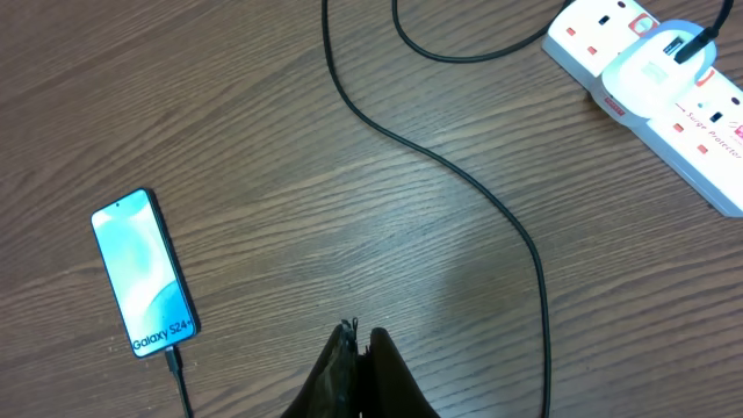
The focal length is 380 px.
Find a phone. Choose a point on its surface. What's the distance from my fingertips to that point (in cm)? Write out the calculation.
Where the fingertips would meet: at (367, 345), depth ≈ 9.5 cm
Phone: at (145, 278), depth ≈ 37.6 cm
Ahead = object depth − fingertip depth = 37.6 − 9.5 = 28.1 cm
Right of the fingertips ≈ -22.3 cm
Down from the fingertips ≈ 3.6 cm
Total distance = √(ahead² + right² + down²) = √(28.1² + (-22.3)² + 3.6²) = 36.1 cm
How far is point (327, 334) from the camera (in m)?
0.345
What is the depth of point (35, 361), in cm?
40.3
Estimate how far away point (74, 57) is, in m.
0.421
